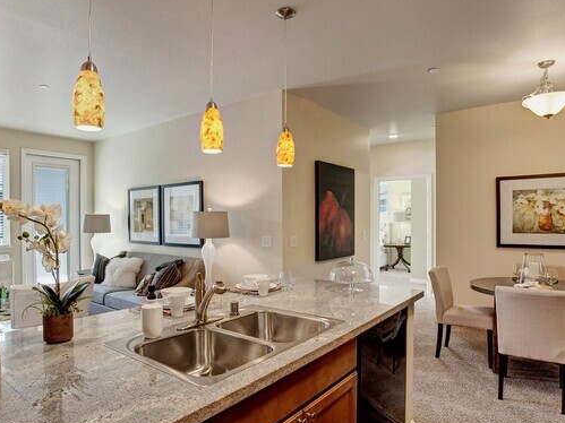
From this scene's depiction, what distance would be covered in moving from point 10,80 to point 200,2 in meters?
2.45

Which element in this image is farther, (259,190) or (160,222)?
(160,222)

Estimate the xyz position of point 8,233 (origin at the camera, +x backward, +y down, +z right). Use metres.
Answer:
(-5.22, 0.32, -4.02)

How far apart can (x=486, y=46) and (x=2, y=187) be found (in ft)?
20.2

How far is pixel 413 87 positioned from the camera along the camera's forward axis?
3.83m

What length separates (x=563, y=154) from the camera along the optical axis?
4.20 meters

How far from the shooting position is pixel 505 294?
2821 mm

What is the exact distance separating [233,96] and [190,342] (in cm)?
306

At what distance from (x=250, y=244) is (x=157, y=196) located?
6.13 feet

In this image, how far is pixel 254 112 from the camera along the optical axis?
4058mm

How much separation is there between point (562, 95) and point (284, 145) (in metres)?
2.42

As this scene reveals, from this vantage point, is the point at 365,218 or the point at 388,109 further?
the point at 365,218

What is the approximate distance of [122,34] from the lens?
8.53ft

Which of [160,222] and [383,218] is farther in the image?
[383,218]

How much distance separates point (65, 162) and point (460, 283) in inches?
245

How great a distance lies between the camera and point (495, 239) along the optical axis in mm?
4564

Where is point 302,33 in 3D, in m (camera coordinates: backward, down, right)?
(-2.66, -1.28, 0.14)

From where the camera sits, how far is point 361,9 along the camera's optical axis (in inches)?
93.7

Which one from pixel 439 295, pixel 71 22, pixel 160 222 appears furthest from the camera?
pixel 160 222

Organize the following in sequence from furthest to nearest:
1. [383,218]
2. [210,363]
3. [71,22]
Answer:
[383,218] → [71,22] → [210,363]

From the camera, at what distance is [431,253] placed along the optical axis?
22.0 feet

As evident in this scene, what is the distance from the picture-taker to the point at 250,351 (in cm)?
150

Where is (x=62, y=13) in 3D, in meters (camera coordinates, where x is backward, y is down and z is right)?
(-2.31, -1.28, -1.42)
